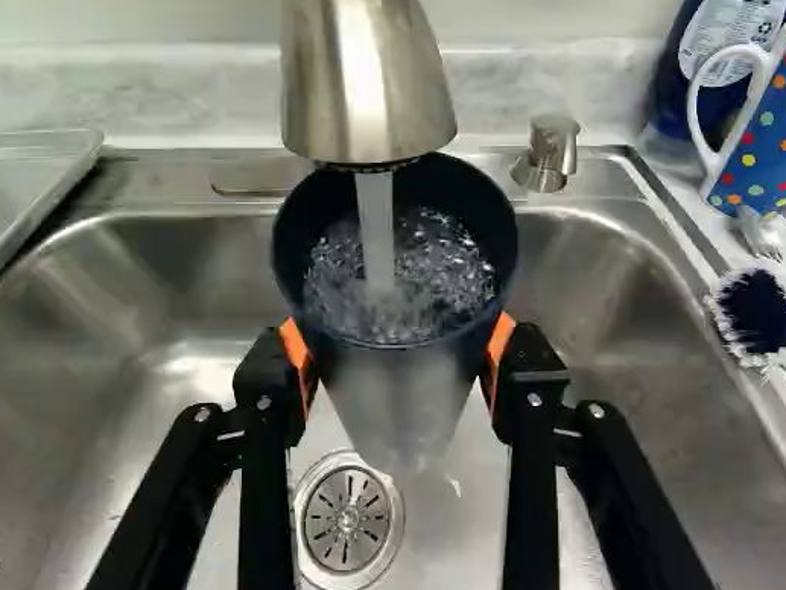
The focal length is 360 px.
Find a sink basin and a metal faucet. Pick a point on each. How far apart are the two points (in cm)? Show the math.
Sink basin: at (123, 320), depth: about 37.5 cm
Metal faucet: at (367, 91), depth: about 9.3 cm
Difference in the image plane: about 30.3 cm
Depth difference = 37.5 - 9.3 = 28.2 cm
Straight-line distance = sqrt(difference in the image plane^2 + depth difference^2) = sqrt(30.3^2 + 28.2^2) = 41.4 cm
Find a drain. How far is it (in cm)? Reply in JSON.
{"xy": [348, 511], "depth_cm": 36.2}
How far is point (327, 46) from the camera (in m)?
0.095
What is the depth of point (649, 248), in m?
0.297
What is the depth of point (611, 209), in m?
0.328
